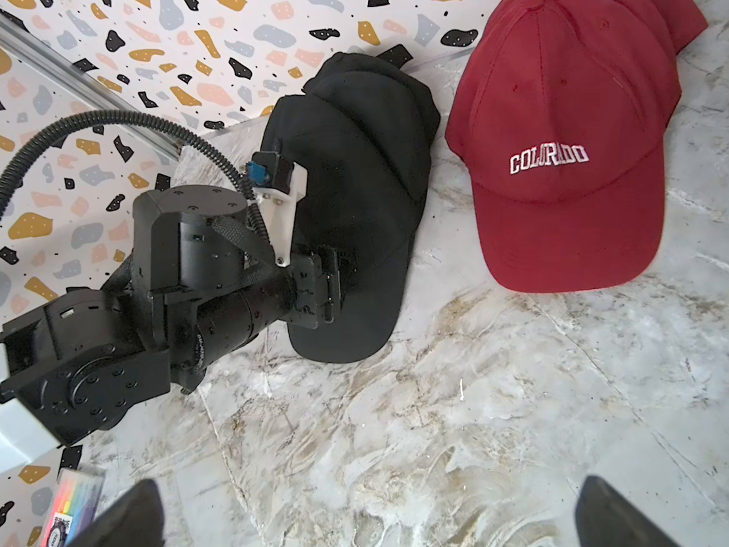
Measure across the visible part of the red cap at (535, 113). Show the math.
Physical size ≈ 18.6 cm
Edges: (456, 97), (662, 141)
Apparent size = √((662 - 456)² + (141 - 97)²) = 211 px
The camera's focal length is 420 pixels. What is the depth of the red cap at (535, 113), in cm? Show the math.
Depth = focal length · physical size / apparent size = 420 · 18.6 / 211 = 37.0 cm
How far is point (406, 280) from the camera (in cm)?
46.5
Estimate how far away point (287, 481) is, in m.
0.461
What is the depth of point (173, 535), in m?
0.517
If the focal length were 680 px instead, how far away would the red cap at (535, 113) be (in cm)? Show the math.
Depth = focal length · physical size / apparent size = 680 · 18.6 / 211 = 59.9 cm
